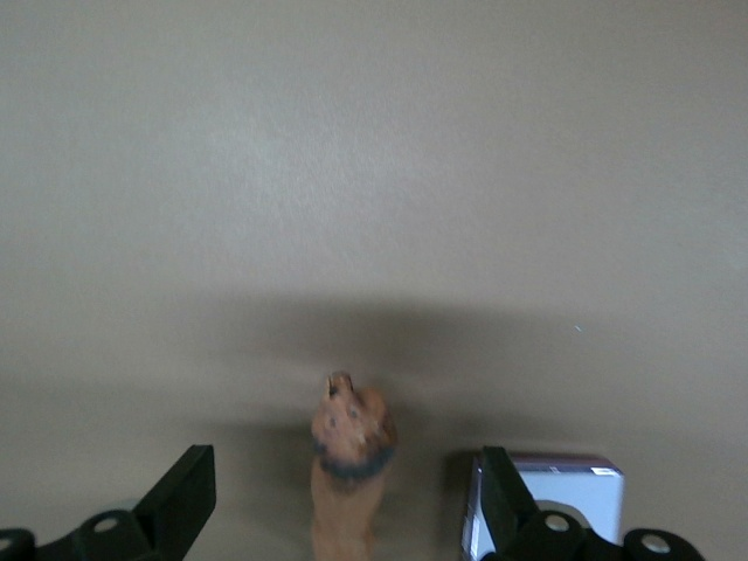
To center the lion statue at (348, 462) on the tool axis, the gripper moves 0 mm left and 2 mm down.
